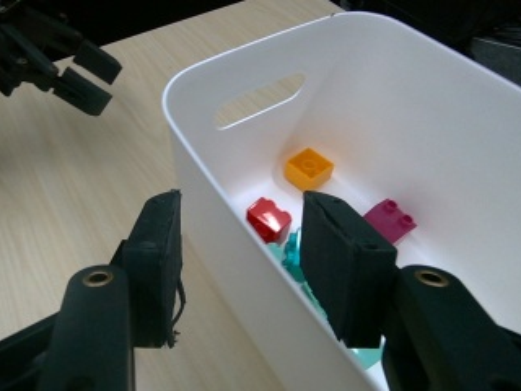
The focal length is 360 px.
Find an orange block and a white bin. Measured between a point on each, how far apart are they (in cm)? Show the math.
Orange block: pixel (308, 168), depth ~ 32.6 cm
White bin: pixel (435, 136), depth ~ 25.0 cm
Offset across the image ~ 7.2 cm
Depth offset = 32.6 - 25.0 = 7.6 cm
Total distance = sqrt(offset across the image**2 + depth offset**2) = sqrt(7.2**2 + 7.6**2) = 10.5 cm
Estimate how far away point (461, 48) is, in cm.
154.5
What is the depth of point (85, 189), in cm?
33.9
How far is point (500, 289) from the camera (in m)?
0.254
